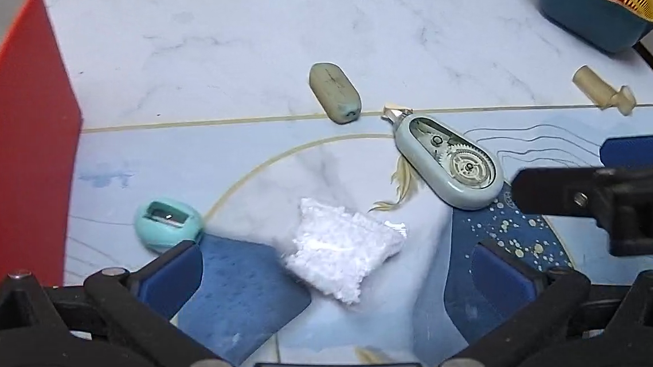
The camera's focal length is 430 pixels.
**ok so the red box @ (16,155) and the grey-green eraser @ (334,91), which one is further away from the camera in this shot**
grey-green eraser

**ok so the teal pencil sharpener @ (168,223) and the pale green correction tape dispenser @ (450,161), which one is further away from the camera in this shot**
pale green correction tape dispenser

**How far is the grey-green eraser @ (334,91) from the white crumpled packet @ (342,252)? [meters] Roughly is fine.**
0.12

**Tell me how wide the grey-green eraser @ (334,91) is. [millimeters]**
27

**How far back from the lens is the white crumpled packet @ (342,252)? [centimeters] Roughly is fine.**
22

